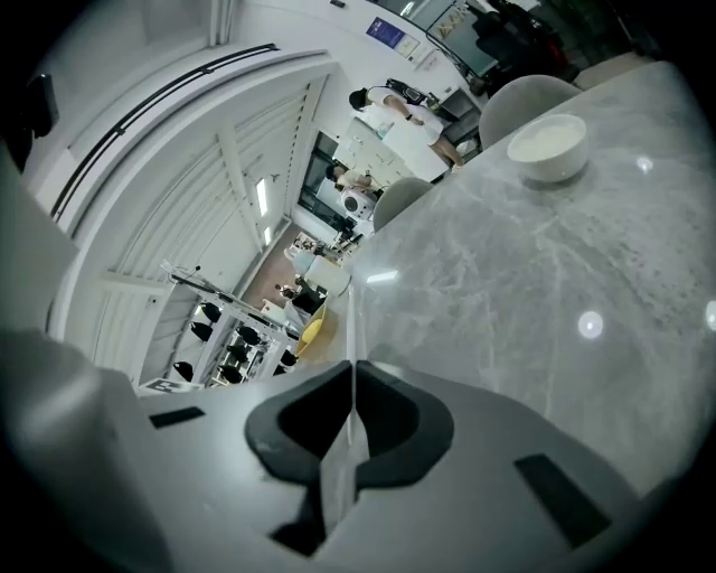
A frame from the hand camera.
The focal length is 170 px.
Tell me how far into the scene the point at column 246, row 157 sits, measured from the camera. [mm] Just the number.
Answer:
2048
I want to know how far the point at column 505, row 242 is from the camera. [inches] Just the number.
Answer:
6.0
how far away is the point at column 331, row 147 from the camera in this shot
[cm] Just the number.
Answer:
330.0
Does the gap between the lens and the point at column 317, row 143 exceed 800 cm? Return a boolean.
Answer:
false
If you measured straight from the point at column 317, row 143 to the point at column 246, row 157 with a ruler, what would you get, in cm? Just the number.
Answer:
197.6
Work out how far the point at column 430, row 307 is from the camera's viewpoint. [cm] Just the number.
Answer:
20.5
